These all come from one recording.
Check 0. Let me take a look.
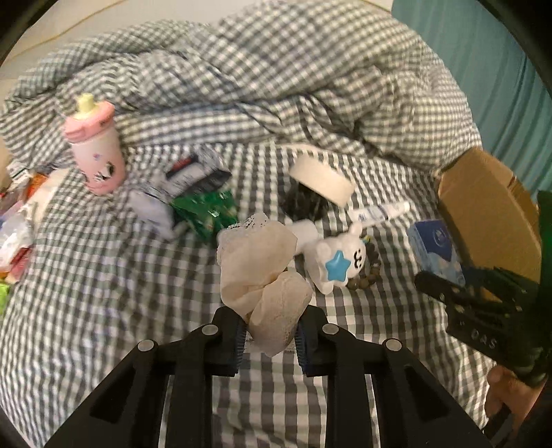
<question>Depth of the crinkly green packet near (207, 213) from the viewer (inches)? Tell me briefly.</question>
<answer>The camera is 8.5 inches from the crinkly green packet near (207, 213).</answer>
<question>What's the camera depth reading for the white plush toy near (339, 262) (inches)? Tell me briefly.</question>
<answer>I'd say 7.1 inches.</answer>
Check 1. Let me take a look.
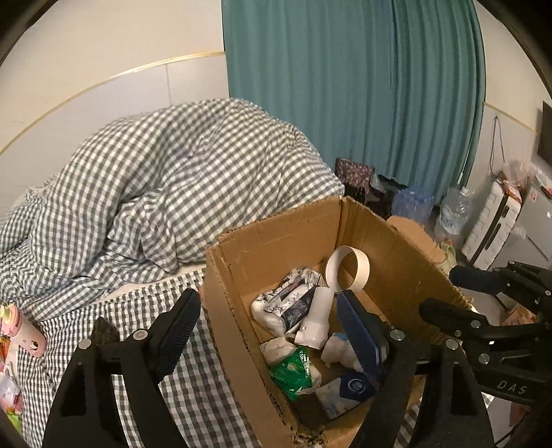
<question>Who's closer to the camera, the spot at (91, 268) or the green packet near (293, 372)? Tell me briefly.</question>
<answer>It looks like the green packet near (293, 372) is nearer.</answer>
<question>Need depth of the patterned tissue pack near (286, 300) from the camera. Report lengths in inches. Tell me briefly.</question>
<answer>Depth: 12.7 inches.</answer>
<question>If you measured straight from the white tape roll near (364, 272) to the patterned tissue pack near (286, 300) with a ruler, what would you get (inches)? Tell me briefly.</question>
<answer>Estimated: 5.2 inches.</answer>
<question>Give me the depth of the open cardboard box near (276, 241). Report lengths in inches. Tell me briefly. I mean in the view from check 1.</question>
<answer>13.3 inches or so.</answer>
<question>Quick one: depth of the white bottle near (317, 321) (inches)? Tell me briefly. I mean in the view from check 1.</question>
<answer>Somewhere near 11.4 inches.</answer>
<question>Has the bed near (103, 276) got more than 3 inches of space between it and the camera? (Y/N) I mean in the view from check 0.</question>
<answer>Y</answer>
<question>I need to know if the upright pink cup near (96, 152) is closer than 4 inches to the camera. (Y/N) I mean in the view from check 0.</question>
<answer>N</answer>
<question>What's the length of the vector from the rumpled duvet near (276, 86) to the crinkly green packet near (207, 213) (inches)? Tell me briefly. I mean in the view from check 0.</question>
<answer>The distance is about 9.5 inches.</answer>
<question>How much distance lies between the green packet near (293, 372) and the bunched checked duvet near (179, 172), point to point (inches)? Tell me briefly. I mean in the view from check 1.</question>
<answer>I get 15.4 inches.</answer>
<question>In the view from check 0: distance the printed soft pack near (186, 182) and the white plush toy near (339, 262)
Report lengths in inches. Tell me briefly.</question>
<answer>roughly 7.5 inches</answer>
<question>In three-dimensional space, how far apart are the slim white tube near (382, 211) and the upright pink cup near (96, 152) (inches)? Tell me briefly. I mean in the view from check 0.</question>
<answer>Around 16.6 inches.</answer>
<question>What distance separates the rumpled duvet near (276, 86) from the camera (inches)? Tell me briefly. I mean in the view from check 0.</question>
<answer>11.1 inches or so.</answer>
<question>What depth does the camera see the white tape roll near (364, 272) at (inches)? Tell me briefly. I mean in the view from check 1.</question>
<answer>It's about 12.3 inches away.</answer>
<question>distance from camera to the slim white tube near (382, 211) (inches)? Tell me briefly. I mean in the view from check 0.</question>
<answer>About 10.8 inches.</answer>
